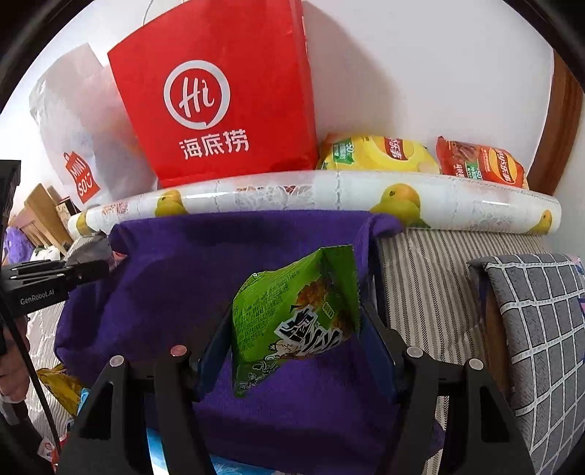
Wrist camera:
What's the range from the camera to the surface at column 453, row 352?
=> 13.9 cm
Find the real distance, not the image one, between the green packet @ column 292, row 314 and the surface at column 393, row 244.
=> 17.2 cm
Depth of the green packet @ column 292, row 314 from the viewer?
=> 8.4 cm
How much distance separates the camera from the surface at column 348, row 121?
=> 29.1 cm
camera to the surface at column 484, row 296 distance pls
=> 15.0 cm
Range to the surface at column 287, row 304?
=> 8.3 cm
Guess how far the surface at column 209, row 361 is from the lens.
=> 7.0 cm
